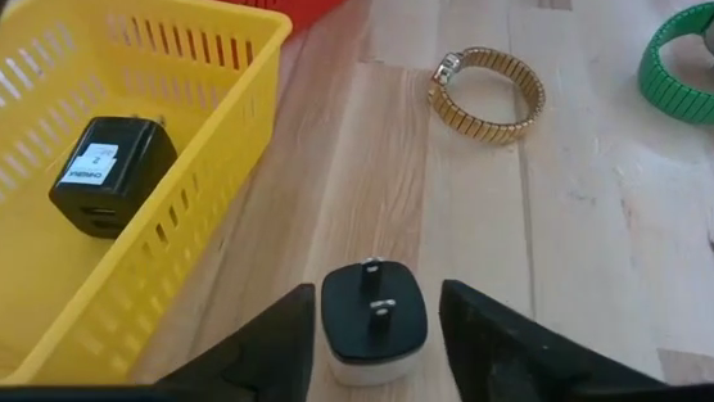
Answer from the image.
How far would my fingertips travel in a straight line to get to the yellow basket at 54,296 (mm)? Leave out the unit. 128
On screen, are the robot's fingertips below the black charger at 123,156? yes
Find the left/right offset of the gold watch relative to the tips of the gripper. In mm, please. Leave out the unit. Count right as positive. 63
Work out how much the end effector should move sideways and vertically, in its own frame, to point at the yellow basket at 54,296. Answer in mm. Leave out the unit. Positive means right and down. (-120, 22)
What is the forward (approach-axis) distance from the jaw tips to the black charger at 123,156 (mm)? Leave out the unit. 55
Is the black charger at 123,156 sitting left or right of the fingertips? left
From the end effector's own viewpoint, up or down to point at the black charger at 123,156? up
